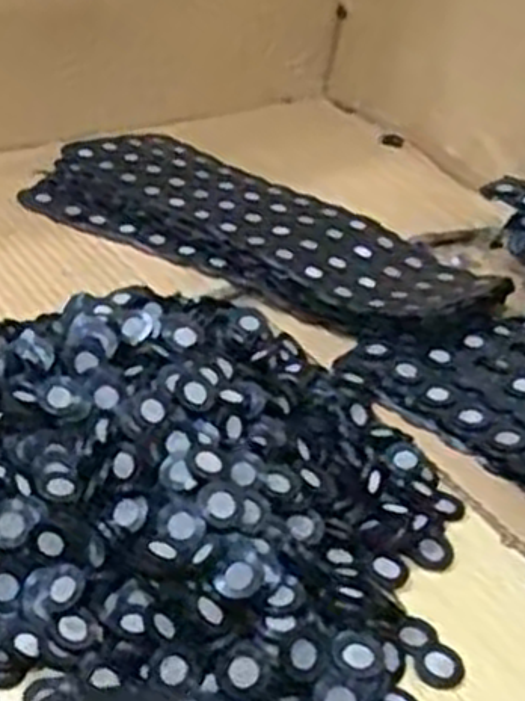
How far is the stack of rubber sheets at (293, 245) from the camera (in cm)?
66.8
